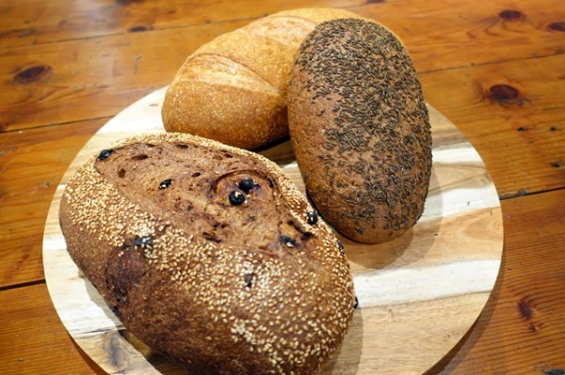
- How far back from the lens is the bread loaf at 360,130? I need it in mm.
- 658 mm.
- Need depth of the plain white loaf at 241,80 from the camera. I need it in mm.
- 741 mm.
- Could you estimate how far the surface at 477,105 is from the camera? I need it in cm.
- 85.3 cm.
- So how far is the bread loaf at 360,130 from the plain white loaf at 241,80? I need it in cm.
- 14.4 cm.
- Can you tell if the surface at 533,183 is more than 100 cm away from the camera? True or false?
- False.
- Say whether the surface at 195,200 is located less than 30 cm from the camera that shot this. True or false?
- False.
